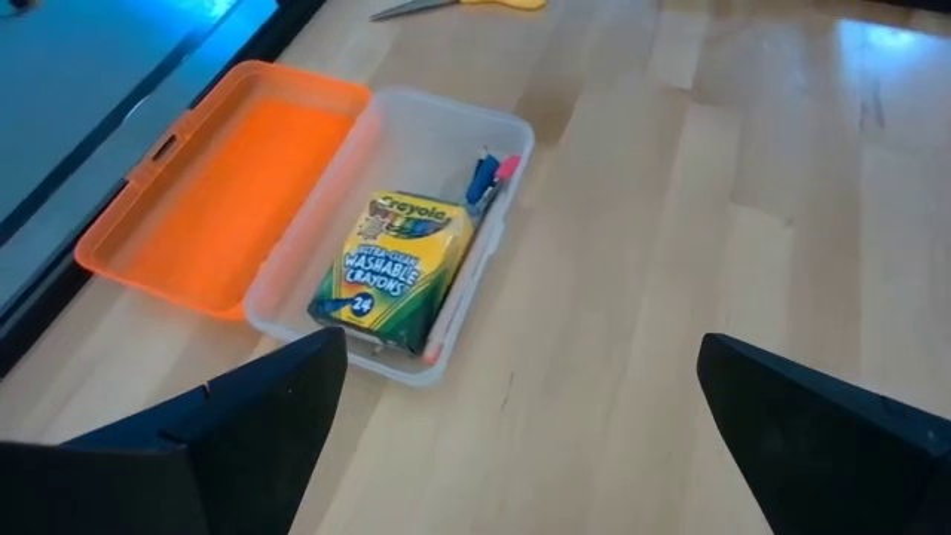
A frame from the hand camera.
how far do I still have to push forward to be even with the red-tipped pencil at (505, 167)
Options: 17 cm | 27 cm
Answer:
27 cm
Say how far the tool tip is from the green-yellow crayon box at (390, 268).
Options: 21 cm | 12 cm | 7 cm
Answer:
21 cm
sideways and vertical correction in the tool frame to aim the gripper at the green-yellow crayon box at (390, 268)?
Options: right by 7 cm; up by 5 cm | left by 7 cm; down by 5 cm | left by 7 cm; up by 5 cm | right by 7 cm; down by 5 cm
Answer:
left by 7 cm; down by 5 cm
